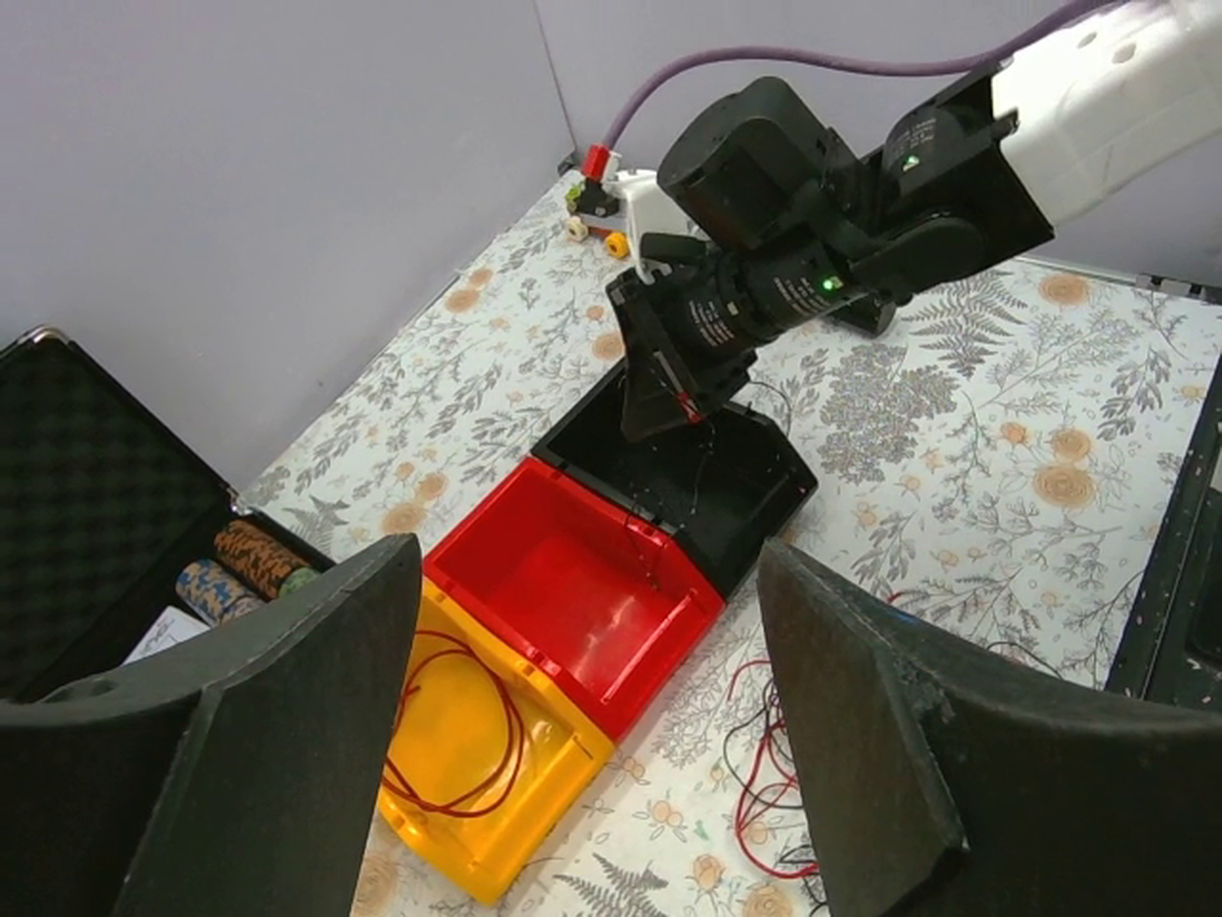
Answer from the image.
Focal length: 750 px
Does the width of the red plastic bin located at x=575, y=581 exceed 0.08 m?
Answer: yes
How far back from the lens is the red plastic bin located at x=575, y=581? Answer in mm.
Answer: 588 mm
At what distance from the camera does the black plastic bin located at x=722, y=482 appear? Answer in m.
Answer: 0.61 m
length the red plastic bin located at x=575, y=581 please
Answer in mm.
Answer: 181 mm
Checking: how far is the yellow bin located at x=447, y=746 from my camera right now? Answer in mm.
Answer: 529 mm
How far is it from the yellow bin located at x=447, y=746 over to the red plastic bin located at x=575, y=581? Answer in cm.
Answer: 15 cm
